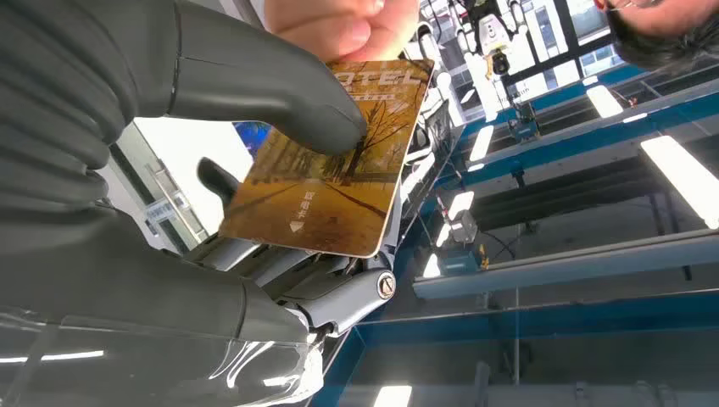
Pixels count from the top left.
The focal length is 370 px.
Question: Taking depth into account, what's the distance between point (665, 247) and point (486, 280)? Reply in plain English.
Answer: The straight-line distance between point (665, 247) and point (486, 280) is 974 millimetres.

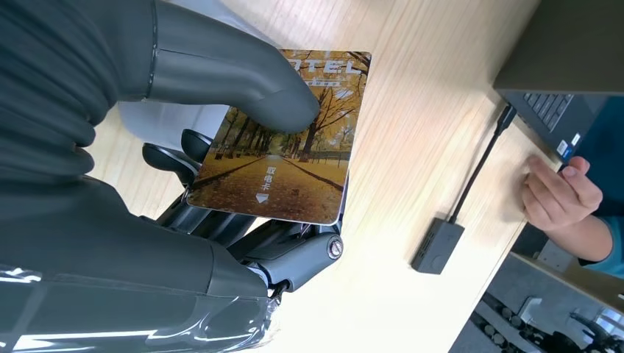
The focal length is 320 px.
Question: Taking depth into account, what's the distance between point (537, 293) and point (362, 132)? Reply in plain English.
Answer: The straight-line distance between point (537, 293) and point (362, 132) is 3635 millimetres.

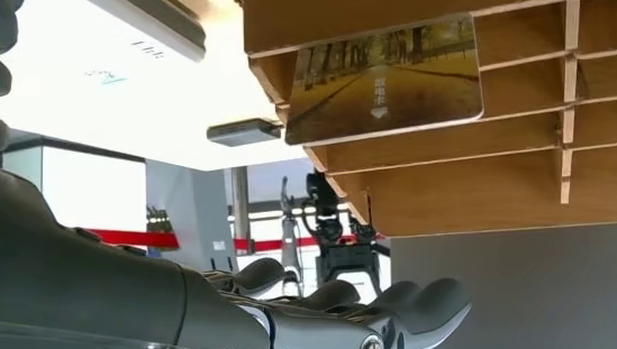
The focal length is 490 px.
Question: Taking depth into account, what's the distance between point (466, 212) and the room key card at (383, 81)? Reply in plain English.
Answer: The straight-line distance between point (466, 212) and the room key card at (383, 81) is 133 millimetres.

